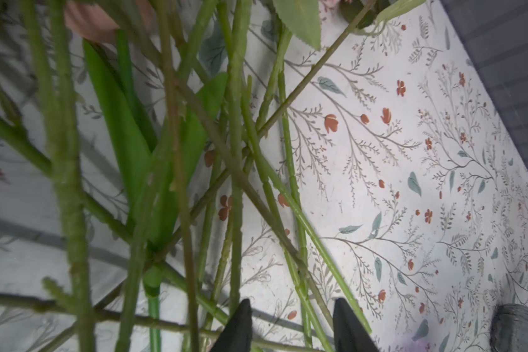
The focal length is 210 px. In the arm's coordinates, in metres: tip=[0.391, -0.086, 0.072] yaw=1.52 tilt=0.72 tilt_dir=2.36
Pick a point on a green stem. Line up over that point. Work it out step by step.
Green stem: at (301, 234)
Going straight down, the gripper lands at: (247, 274)
Error right in the picture ≈ 0.040 m
Error up in the picture ≈ 0.022 m
Picture right, in the arm's axes = (cos(yaw), sin(yaw)) = (cos(1.52), sin(1.52)) = (0.051, 0.999)
Picture up, in the arm's axes = (-sin(yaw), cos(yaw)) = (-0.999, 0.051)
Move = error right × picture right + error up × picture up = 0.040 × (0.051, 0.999) + 0.022 × (-0.999, 0.051) = (-0.020, 0.041) m
Target = tip + move = (0.391, -0.086) + (-0.020, 0.041) = (0.371, -0.045) m
Length of the move = √((-0.020)² + 0.041²) = 0.046 m
Lined up to begin with (within 0.02 m)? 0.046 ≥ 0.02, so no
